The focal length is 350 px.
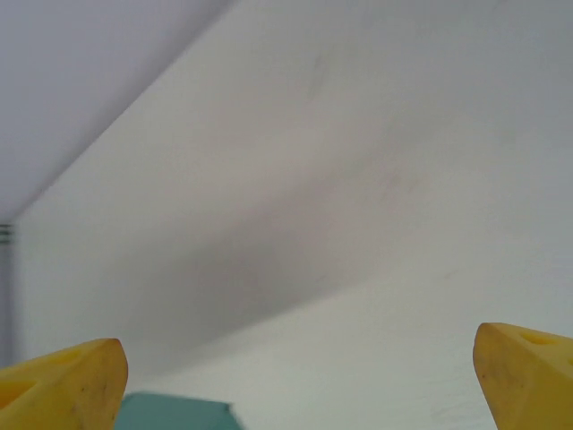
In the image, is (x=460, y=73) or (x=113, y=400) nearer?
(x=113, y=400)

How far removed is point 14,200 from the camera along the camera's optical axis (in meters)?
0.615

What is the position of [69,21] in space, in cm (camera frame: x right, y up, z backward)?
(-20.9, 18.4, -33.1)

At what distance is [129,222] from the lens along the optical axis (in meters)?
0.465

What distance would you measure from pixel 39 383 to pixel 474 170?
25.6 cm

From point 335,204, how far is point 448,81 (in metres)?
0.127

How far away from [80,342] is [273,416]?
0.353m

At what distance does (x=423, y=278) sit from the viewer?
9.98 inches

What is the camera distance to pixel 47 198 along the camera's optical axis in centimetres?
59.8

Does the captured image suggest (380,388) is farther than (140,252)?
No

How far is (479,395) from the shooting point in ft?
0.744

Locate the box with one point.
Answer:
(175, 414)

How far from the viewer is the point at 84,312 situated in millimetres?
507

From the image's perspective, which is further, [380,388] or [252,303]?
[252,303]

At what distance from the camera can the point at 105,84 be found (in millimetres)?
419

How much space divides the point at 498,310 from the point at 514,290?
0.016 metres

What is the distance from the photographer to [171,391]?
0.390 meters

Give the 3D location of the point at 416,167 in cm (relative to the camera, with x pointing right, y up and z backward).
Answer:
(9.7, 3.6, -26.4)
